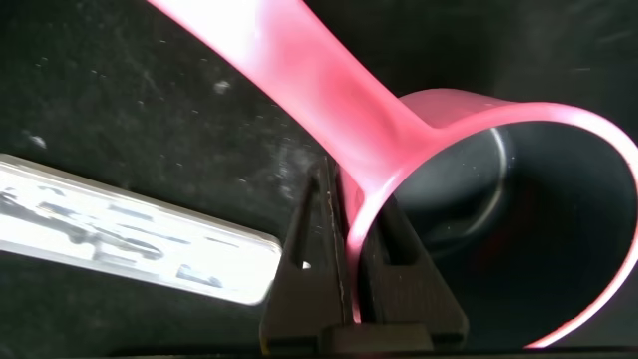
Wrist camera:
Prompt: I want to know how far the point at (300, 186) is from the camera. [centimetres] Just the number.
Response: 15.7

Prompt: How far is the slim white case at (129, 239) located from the point at (98, 305), in centimetres? Just the number.
Response: 4.9

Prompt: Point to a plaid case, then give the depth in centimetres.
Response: Not visible

